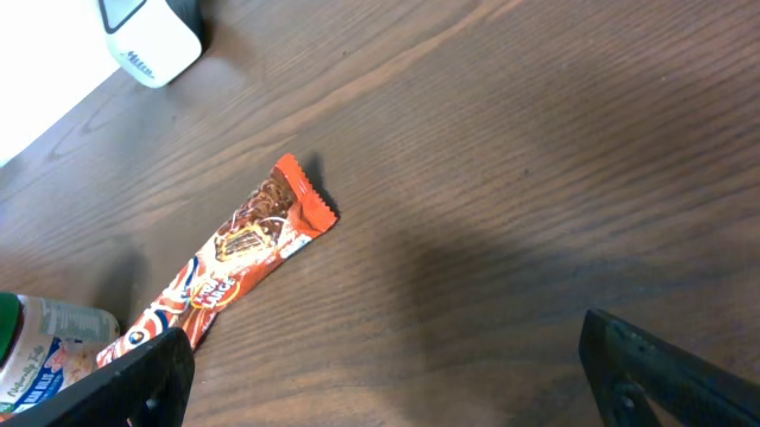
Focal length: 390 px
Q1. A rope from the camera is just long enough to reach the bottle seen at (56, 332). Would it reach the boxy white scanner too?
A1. no

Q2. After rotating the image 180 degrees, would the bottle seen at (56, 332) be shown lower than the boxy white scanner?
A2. no

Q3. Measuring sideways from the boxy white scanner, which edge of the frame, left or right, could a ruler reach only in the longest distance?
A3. right

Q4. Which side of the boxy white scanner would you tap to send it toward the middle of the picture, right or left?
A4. left

